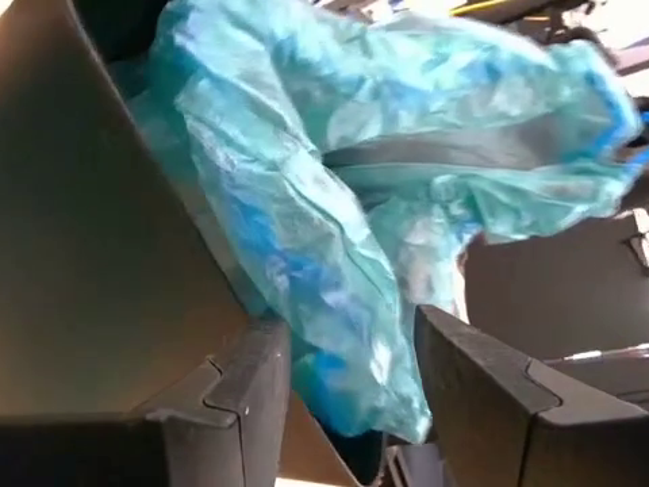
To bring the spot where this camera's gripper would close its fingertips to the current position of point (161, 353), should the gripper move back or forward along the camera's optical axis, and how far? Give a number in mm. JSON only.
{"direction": "forward", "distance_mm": 24}

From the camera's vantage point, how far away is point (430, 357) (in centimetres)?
9.2

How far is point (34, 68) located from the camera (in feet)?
0.323

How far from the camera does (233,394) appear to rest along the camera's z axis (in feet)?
0.201

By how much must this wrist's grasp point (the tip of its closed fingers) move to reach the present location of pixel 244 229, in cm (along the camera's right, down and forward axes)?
(-3.0, -2.4, 1.0)

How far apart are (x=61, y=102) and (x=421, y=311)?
0.096 m

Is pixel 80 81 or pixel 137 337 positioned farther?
pixel 137 337

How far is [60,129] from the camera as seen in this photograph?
0.341ft

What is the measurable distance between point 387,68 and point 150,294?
0.374 ft

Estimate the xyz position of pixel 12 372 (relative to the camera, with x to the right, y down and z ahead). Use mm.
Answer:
(-118, 49, 162)

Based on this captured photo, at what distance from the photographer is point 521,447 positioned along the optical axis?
6.1 centimetres

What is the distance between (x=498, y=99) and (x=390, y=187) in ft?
0.189

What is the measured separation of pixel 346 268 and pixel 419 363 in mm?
33

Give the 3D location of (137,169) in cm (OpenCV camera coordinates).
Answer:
(-4.5, -1.8, 10.4)

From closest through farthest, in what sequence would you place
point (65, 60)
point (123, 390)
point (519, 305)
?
point (65, 60) → point (123, 390) → point (519, 305)

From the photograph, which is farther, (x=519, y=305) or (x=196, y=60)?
(x=519, y=305)

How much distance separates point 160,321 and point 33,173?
2.04 inches

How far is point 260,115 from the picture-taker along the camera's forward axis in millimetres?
119

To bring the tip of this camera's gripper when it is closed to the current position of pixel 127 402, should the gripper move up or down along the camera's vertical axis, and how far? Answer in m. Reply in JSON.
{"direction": "down", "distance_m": 0.035}

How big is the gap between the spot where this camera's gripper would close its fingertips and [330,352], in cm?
2.1

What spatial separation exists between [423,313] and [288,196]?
45 millimetres

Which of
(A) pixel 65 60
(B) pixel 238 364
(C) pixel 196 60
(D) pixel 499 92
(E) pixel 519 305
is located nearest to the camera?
(B) pixel 238 364

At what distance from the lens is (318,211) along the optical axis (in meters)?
0.116

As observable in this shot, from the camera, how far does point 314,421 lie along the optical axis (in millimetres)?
132

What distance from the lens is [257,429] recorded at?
0.067 m

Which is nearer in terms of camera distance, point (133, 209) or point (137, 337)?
point (133, 209)

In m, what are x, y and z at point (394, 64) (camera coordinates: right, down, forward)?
(0.026, -0.067, 0.163)
